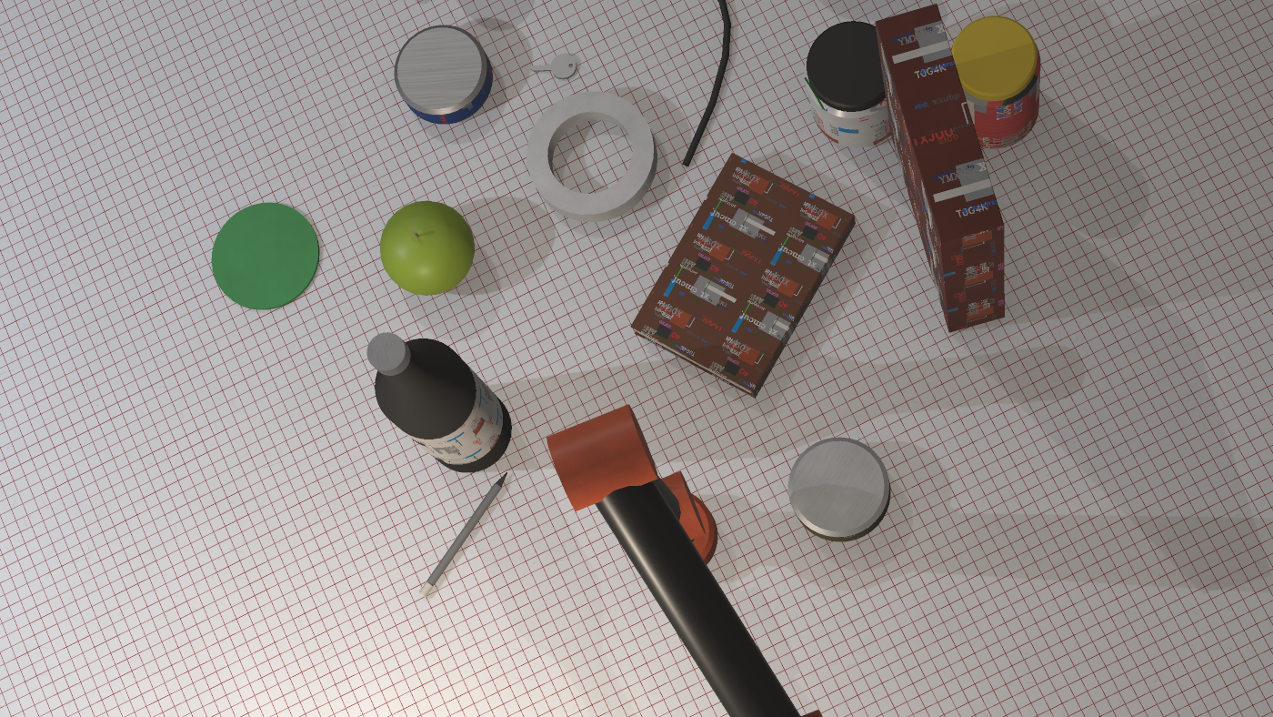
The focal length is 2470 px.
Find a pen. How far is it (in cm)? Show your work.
Position in the image: (462, 537)
Edge pixels: (422, 594), (506, 473)
Apparent span = √((506 - 422)² + (594 - 473)²) = 147 px
Real span ≈ 12.8 cm
Distance from the camera = focal length · real span / apparent span = 2470 · 12.8 / 147 = 215.1 cm
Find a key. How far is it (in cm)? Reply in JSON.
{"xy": [559, 66], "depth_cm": 222.4}
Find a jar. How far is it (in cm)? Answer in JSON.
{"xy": [847, 85], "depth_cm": 207.3}
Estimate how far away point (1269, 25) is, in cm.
214.1
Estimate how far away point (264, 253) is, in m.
2.22
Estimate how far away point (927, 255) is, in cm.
212.2
